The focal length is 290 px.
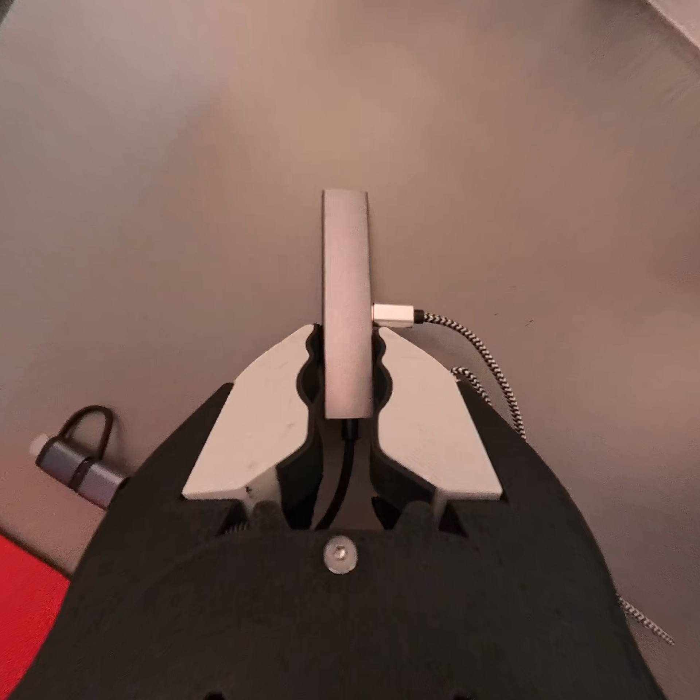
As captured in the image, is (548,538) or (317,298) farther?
(317,298)

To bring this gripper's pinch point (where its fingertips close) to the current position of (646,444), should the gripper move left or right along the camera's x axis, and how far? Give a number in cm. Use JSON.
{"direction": "right", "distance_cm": 15.2}

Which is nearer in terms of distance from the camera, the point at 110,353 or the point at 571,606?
the point at 571,606

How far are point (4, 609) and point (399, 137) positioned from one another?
0.279 meters

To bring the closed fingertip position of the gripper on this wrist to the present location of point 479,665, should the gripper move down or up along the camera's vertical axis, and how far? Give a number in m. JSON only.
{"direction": "down", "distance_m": 0.051}

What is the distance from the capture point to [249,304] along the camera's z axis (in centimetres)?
14.8

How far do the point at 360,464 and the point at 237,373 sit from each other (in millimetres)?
79

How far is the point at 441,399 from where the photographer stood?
0.286 feet

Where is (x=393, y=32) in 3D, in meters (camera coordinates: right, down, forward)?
(0.021, -0.150, 0.139)

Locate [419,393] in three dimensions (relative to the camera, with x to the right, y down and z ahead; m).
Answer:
(0.021, 0.013, 0.089)

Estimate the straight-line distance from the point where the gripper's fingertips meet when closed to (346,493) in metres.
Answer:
0.084

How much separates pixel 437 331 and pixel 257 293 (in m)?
0.092

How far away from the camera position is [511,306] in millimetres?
147

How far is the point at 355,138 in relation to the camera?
0.468ft

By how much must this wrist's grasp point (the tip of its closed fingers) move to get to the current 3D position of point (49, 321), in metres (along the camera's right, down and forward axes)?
(-0.152, -0.006, 0.005)

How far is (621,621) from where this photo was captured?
0.150ft

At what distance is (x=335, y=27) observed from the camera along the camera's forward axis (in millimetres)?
139

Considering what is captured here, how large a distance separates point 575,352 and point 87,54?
0.915 feet

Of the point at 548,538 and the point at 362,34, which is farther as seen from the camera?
the point at 362,34

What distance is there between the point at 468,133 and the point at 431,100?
0.024 m

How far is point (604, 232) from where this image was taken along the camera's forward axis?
0.144 m

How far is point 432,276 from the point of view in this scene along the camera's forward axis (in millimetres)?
147

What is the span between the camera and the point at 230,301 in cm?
14.8

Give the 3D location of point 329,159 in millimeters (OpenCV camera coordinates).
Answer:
(-10, -93, 143)

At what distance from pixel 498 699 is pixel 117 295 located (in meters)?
0.189
